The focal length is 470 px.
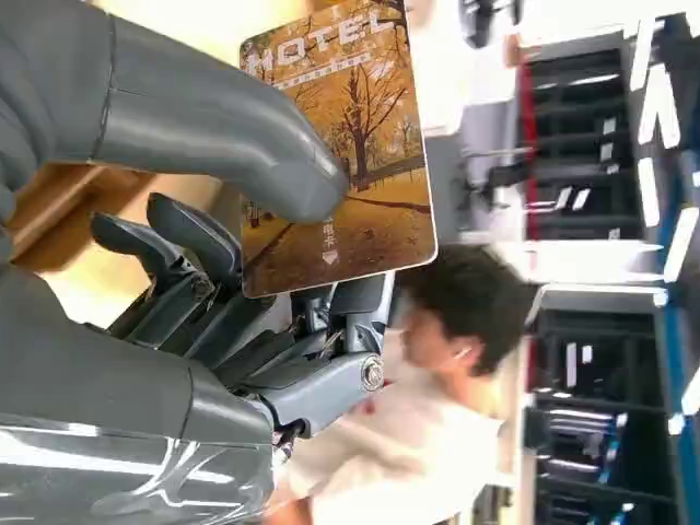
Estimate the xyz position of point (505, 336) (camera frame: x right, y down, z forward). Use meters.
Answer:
(0.269, 0.128, 0.821)

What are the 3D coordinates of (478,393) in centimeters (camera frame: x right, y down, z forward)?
(23.4, 23.8, 86.3)

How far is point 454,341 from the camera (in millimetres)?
835

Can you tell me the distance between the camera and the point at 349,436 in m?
0.87

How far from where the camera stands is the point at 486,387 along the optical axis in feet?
2.84

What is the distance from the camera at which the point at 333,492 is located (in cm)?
80.8

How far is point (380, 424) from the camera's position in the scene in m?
0.88

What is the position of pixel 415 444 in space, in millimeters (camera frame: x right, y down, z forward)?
(115, 322, 835)

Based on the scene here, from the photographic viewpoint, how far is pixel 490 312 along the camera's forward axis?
0.81 m

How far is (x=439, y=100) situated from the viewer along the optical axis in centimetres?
76.4

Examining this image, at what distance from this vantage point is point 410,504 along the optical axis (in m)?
0.79

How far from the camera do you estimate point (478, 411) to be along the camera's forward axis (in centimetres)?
86.8
